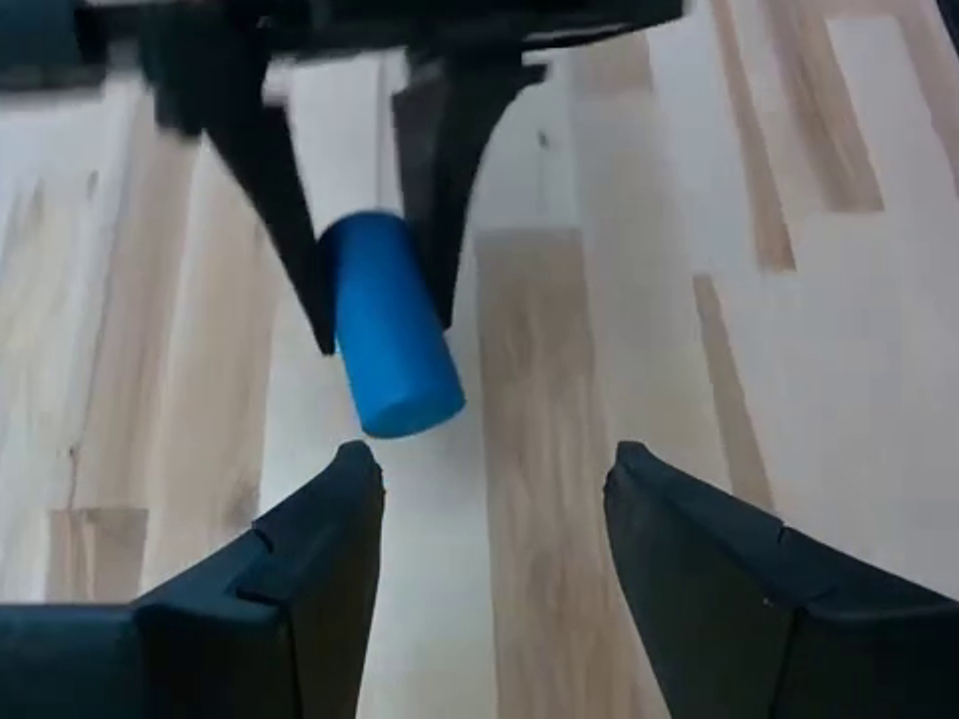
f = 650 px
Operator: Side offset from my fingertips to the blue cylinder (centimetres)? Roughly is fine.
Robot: left 2
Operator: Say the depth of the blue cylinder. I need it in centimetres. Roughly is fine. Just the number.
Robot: 18
